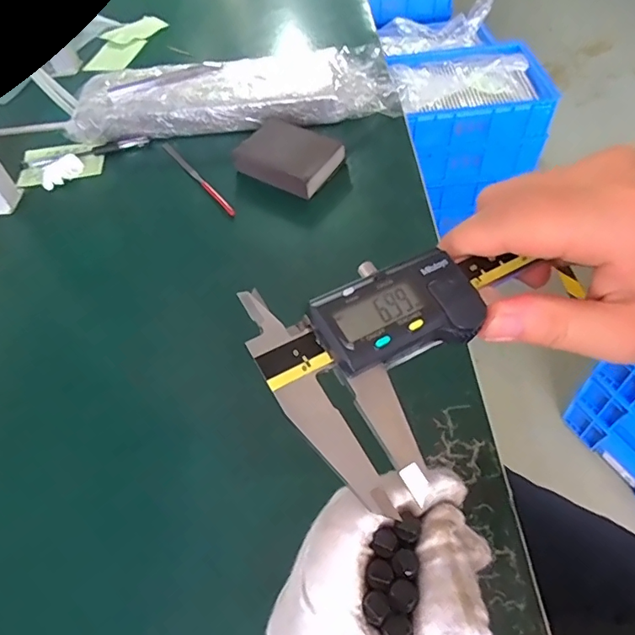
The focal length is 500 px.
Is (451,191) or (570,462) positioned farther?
(451,191)

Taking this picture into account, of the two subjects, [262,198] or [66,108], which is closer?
[262,198]

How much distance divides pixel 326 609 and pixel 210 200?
435mm

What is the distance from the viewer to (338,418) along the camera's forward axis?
0.157 meters

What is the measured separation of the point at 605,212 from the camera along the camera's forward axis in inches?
6.57

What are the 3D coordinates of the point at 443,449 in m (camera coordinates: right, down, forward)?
(0.085, 0.089, 0.341)

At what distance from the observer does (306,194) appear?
496 millimetres

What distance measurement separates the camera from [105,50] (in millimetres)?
723

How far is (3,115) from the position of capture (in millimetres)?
647

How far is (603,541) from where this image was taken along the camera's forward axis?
0.474 m

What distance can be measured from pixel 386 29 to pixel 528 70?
1.507 ft

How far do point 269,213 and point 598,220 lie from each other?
1.184 feet

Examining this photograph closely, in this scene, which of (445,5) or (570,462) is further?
(445,5)

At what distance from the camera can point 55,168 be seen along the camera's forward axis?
53.8 cm

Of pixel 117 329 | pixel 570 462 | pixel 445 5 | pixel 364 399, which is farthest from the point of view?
pixel 445 5

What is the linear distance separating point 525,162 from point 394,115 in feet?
2.719

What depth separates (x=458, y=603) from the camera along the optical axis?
0.452 ft

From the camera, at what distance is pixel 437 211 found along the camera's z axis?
1.358 meters

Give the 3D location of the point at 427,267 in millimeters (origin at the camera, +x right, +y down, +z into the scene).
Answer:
(40, -18, 181)

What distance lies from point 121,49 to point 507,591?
2.624ft

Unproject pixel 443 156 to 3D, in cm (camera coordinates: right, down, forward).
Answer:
(30.6, -39.2, 122.2)

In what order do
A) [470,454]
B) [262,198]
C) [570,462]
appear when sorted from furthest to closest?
1. [570,462]
2. [262,198]
3. [470,454]

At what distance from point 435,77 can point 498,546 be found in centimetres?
115.6
